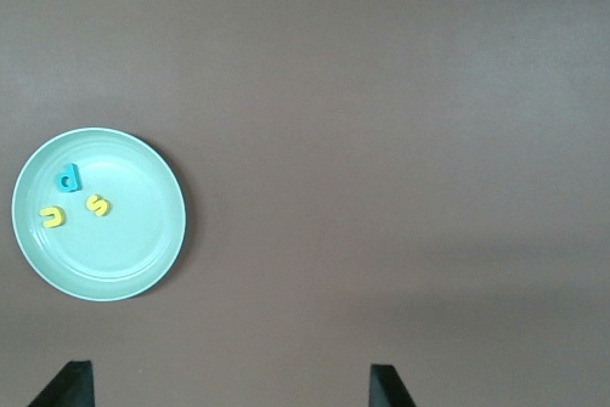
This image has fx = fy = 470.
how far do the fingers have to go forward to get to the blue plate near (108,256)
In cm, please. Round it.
About 39 centimetres, forward only.
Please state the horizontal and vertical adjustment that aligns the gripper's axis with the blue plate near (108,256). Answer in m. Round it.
You'd move 0.17 metres to the left and 0.05 metres down.
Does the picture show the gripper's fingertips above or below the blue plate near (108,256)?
The gripper's fingertips appear below the blue plate near (108,256) in the picture.
